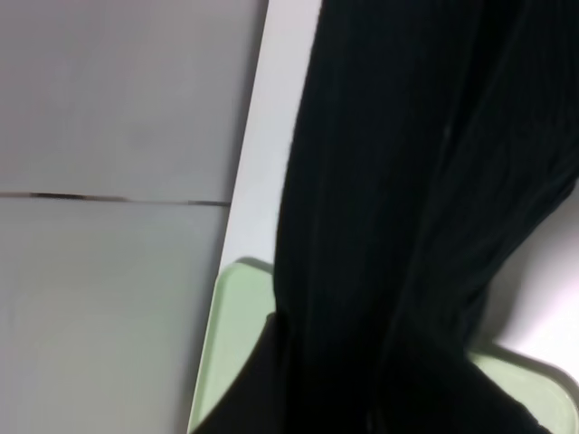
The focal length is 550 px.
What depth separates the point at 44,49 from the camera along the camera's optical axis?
0.450 m

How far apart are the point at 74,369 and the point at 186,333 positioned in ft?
0.473

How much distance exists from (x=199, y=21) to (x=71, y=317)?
1.068 ft

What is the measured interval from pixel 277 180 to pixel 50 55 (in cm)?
25.7

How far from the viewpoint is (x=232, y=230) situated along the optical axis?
64.9 centimetres

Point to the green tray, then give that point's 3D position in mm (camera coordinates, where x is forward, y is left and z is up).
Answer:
(236, 334), at (641, 61, -141)

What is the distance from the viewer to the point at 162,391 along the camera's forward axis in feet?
2.233

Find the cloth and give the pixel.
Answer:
(408, 226)

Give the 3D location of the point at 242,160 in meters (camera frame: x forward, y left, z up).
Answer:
(0.641, 0.055, 0.062)

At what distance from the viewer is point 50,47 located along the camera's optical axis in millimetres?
452

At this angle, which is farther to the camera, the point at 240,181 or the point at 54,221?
the point at 240,181

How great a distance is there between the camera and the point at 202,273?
0.674 metres

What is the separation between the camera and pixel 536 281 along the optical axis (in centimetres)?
45.4

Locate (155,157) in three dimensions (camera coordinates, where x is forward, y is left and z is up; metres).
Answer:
(0.570, 0.138, 0.058)

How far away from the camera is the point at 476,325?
481 mm

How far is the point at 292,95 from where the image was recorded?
0.598m

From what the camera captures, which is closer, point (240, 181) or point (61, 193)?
point (61, 193)

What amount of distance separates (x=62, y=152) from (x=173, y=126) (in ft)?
0.395
